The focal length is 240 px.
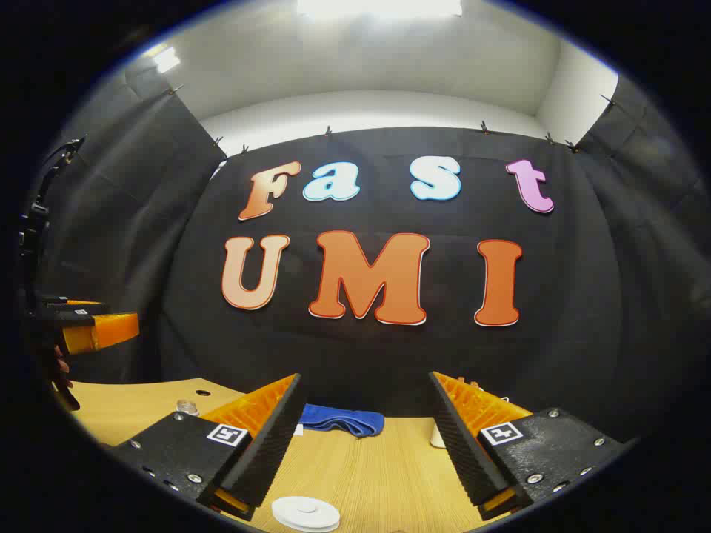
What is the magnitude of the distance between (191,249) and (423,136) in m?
1.227

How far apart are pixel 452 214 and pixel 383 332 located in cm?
50.3

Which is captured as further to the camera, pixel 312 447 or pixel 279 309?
pixel 279 309

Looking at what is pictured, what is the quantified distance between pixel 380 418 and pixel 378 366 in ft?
0.688

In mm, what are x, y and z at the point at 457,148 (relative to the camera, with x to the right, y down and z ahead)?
(431, -582, 831)

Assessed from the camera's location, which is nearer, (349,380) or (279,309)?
(349,380)

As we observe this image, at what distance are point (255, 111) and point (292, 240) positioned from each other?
4.593 feet

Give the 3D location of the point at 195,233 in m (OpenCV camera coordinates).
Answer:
(-0.786, -0.188, 0.960)

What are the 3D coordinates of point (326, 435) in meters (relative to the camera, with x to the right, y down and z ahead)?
(-0.087, 0.545, 0.505)

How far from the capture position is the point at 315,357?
2.350 ft

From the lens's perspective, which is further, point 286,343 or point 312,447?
point 286,343

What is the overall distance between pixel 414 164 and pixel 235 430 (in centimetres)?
100.0

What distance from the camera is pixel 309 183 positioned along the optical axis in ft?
3.054

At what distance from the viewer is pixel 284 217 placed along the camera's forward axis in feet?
2.933

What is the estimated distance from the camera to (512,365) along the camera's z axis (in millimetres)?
559

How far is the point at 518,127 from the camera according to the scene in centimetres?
90.4

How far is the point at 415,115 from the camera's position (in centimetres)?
104.4

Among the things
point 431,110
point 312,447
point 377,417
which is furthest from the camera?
point 431,110

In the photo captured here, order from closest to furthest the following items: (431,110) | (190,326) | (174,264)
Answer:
1. (190,326)
2. (174,264)
3. (431,110)

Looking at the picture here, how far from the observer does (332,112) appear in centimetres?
115.9

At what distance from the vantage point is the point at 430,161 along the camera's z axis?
0.842 m

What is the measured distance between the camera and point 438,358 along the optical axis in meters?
0.642

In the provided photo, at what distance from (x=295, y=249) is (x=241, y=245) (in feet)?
0.864
